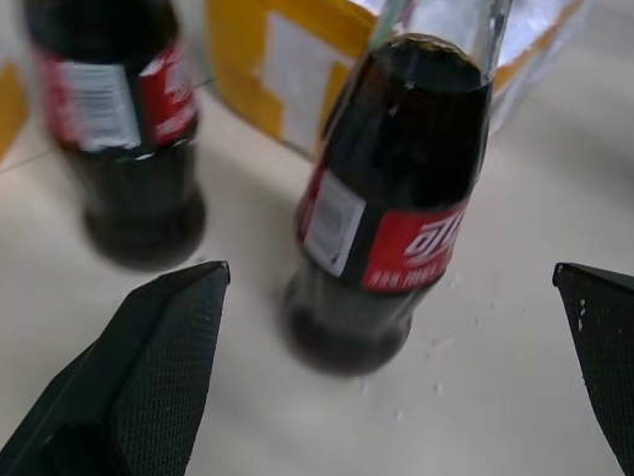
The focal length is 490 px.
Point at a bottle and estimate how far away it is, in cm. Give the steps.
Position in the image: (381, 207)
Edges: (326, 124), (477, 173)
Span in pixels = sqrt((477 - 326)^2 + (173 - 124)^2) = 159 px
True span: about 4.7 cm
Depth = focal length * true span / span in pixels = 490 * 4.7 / 159 = 14.5 cm
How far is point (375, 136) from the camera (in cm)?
13.1
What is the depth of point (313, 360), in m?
0.212
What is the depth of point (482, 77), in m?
0.129
